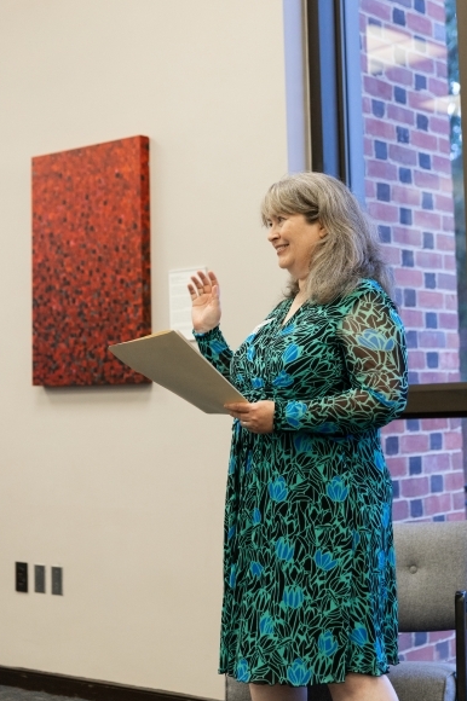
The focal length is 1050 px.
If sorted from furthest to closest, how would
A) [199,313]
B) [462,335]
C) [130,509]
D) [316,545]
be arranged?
[130,509] > [462,335] > [199,313] > [316,545]

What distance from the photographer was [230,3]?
12.7 ft

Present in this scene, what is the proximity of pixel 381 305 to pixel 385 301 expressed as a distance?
0.09 ft

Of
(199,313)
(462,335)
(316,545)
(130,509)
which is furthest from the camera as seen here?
(130,509)

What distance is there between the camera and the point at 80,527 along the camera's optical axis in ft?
13.9

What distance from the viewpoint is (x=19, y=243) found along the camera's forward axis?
4519 mm

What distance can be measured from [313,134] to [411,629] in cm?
177

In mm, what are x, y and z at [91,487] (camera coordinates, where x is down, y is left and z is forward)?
(549, 569, 4220)

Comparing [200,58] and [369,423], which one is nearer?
[369,423]

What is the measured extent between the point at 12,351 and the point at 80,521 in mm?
815

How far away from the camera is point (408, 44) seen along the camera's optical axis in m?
3.67

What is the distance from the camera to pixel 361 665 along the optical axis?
7.37 ft

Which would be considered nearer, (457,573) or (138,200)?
(457,573)

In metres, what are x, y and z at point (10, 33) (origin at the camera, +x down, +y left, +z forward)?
(-1.38, 0.97, 4.58)

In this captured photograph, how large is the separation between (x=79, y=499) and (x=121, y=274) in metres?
0.93

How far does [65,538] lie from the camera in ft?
14.1

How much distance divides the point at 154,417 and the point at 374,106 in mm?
1416

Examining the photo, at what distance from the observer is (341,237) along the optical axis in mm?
2453

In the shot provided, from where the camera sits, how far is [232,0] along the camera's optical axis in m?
3.87

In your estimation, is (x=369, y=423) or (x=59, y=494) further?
(x=59, y=494)

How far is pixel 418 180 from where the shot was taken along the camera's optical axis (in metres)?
3.62

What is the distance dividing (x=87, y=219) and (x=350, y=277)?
204cm

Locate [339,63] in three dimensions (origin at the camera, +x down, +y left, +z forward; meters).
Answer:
(-1.05, -0.39, 3.85)
